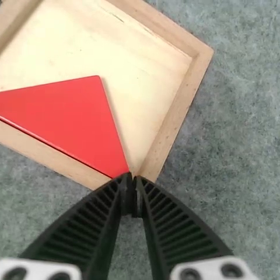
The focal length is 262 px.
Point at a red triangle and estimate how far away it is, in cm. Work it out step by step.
Location: (60, 116)
Edges: (43, 142), (77, 78)
Span in pixels = √((77 - 43)² + (142 - 78)²) = 72 px
Physical span ≈ 4.1 cm
Distance = focal length · physical span / span in pixels = 262 · 4.1 / 72 = 14.9 cm
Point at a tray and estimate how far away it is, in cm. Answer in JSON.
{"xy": [180, 116], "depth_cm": 17.1}
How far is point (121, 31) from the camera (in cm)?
17.4
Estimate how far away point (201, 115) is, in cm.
18.2
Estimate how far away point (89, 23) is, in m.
0.168
